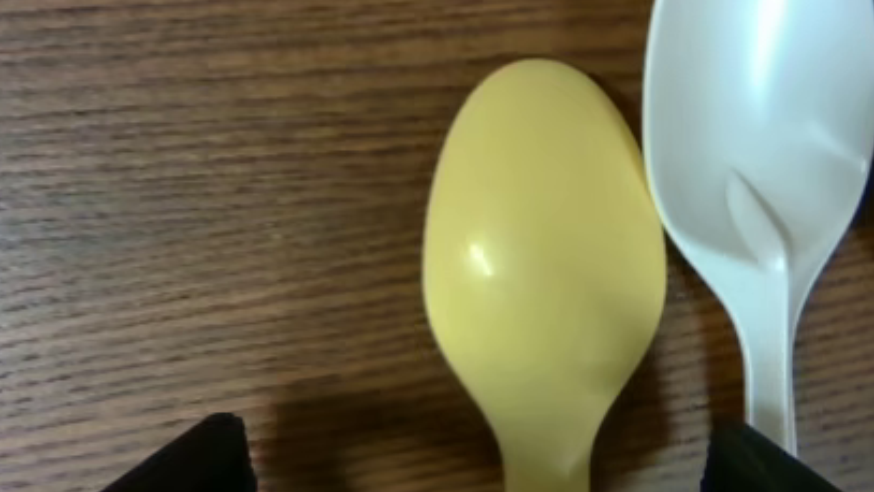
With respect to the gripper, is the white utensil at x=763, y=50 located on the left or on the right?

right

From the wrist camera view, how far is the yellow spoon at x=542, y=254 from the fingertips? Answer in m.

0.03

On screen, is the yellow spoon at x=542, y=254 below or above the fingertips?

above

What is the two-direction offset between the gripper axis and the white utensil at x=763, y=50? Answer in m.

right by 0.04 / up by 0.05

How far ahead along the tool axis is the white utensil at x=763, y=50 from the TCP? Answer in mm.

23

